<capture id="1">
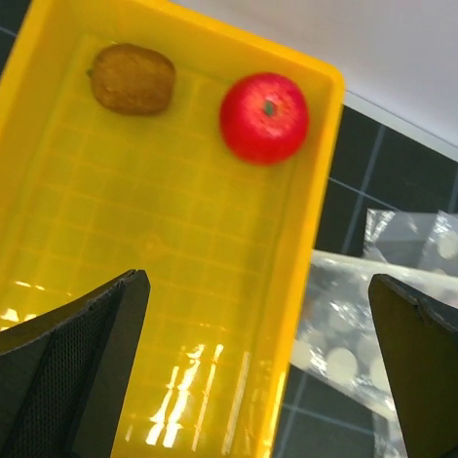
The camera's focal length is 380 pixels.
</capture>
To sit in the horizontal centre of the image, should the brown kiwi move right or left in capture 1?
right
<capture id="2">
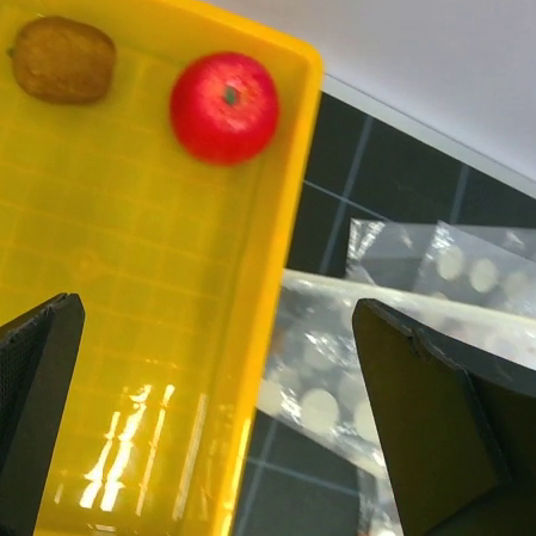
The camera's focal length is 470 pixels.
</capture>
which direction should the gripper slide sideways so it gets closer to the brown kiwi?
left
